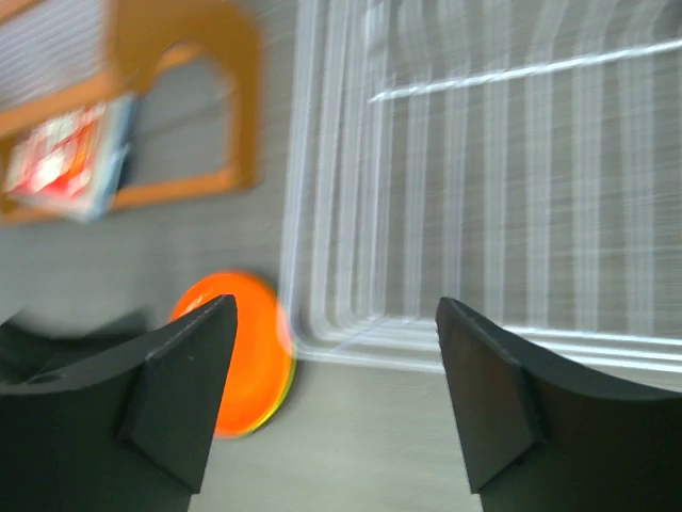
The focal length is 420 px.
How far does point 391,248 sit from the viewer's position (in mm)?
366

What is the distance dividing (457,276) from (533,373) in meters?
0.264

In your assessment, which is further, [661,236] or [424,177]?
[424,177]

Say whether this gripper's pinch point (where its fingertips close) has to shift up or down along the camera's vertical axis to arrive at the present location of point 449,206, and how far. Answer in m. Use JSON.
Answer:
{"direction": "up", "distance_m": 0.059}

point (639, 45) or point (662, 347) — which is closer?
point (662, 347)

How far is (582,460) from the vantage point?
6.1 centimetres

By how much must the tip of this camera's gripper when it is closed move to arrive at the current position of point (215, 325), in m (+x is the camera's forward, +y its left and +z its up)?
(-0.025, 0.035, -0.003)

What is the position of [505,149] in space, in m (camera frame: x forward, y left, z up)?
(0.331, -0.130, 0.084)

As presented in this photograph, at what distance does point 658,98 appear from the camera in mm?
288

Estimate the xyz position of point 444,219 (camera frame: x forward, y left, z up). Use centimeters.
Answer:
(34.7, -8.5, 3.0)

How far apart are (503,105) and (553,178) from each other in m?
0.073

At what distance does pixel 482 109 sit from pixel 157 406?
336mm

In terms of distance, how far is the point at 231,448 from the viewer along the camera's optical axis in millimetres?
419

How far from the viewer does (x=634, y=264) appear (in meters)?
0.284

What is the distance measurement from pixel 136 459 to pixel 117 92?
1.027 feet

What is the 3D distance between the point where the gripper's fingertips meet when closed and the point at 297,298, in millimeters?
259

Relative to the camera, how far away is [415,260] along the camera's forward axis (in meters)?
0.355

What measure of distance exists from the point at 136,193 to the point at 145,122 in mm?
105

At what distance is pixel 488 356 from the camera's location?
9.7cm

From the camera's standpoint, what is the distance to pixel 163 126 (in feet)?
1.704

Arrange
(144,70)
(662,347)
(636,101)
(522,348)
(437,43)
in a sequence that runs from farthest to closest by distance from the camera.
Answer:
(437,43) → (144,70) → (636,101) → (662,347) → (522,348)

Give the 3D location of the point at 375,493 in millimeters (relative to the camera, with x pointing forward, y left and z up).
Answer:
(348, -28, -199)

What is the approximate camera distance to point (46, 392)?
59mm

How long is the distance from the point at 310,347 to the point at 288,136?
0.215m

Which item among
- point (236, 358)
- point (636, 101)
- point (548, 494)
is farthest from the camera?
point (236, 358)

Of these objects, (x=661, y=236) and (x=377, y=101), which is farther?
(x=377, y=101)

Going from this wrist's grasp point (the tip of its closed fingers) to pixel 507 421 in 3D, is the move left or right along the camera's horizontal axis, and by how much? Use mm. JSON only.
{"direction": "right", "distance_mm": 37}
